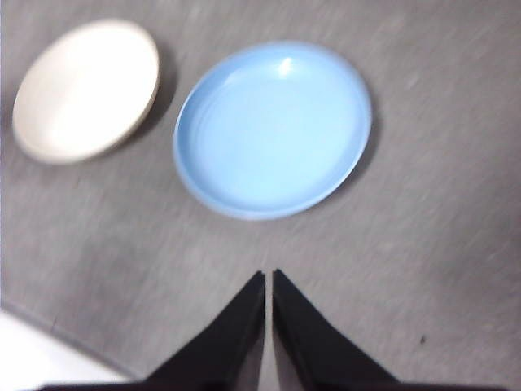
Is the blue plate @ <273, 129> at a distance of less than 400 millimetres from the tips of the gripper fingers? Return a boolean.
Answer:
true
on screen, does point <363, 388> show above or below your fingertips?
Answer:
below
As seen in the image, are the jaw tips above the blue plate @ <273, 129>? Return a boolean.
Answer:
false
